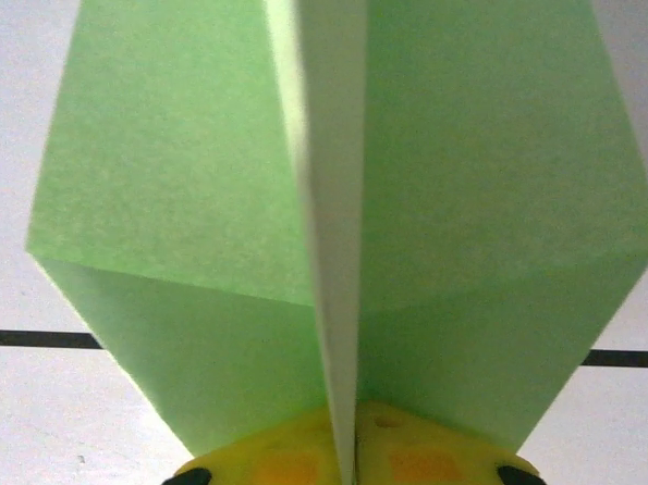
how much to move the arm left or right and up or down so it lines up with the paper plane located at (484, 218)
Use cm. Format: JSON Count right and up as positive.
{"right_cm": 2.2, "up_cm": 4.7}
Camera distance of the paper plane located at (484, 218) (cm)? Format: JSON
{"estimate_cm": 7.4}
